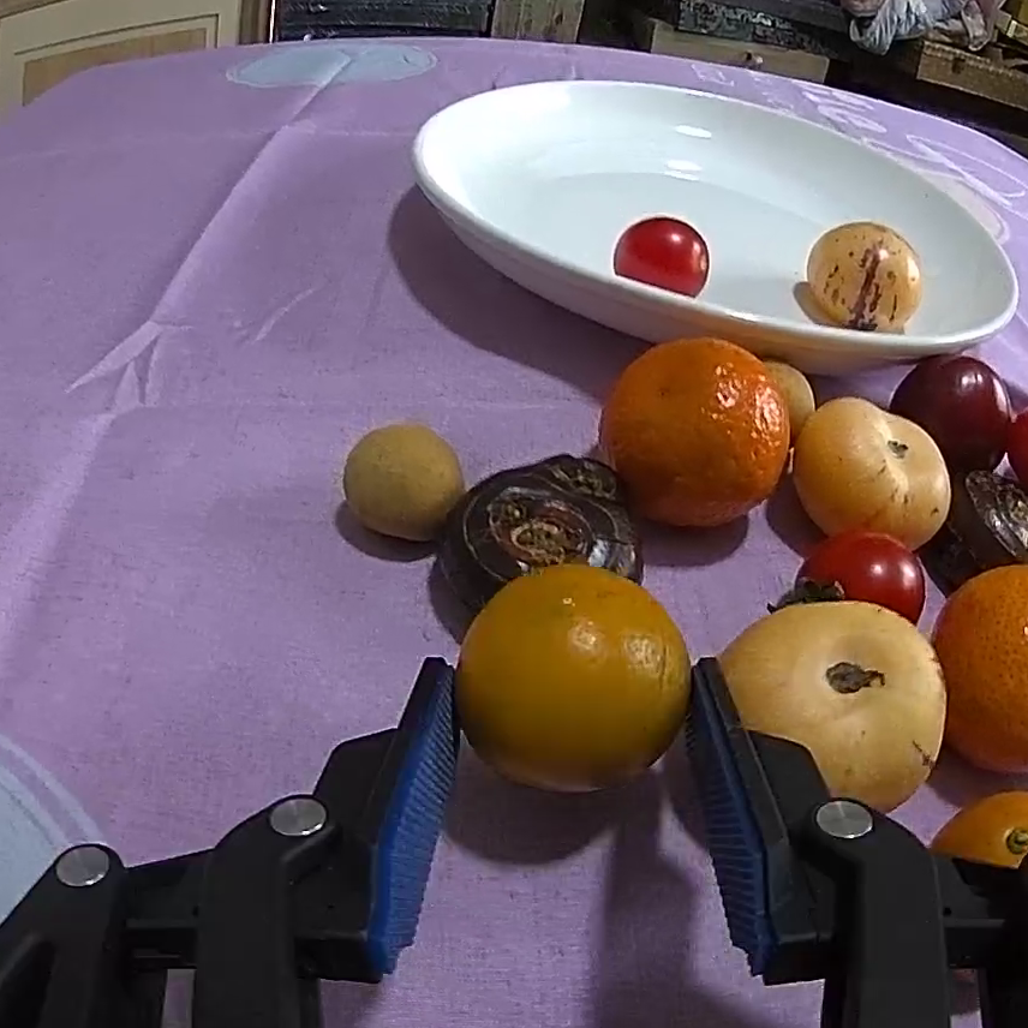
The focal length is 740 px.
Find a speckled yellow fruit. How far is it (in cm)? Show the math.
Position in the image: (573, 668)
Edge pixels: (456, 677), (689, 677)
Apparent size = 689 - 456 = 233 px
True size ≈ 3.5 cm
Depth = focal length × true size / apparent size = 740 × 3.5 / 233 = 11.1 cm
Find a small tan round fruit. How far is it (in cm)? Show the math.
Position in the image: (400, 472)
Edge pixels: (352, 448), (450, 512)
Apparent size = √((450 - 352)² + (512 - 448)²) = 117 px
True size ≈ 2.7 cm
Depth = focal length × true size / apparent size = 740 × 2.7 / 117 = 17.1 cm
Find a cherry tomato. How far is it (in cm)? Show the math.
Position in the image: (661, 250)
Edge pixels: (618, 239), (708, 265)
Apparent size = √((708 - 618)² + (265 - 239)²) = 94 px
True size ≈ 3.0 cm
Depth = focal length × true size / apparent size = 740 × 3.0 / 94 = 23.6 cm
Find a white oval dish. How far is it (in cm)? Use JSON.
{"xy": [541, 174], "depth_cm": 31.5}
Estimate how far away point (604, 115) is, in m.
0.354
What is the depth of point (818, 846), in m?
0.070
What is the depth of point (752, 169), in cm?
36.0
